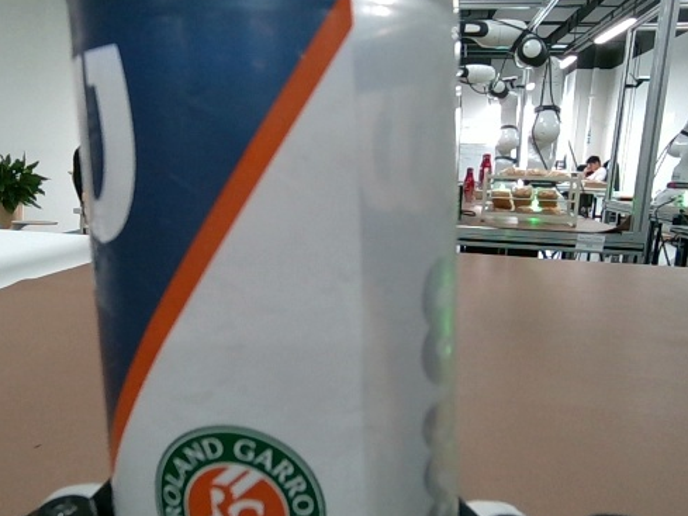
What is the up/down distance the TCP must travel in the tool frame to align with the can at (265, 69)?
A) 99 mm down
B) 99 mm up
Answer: B
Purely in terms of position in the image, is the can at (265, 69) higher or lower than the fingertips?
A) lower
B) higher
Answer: B
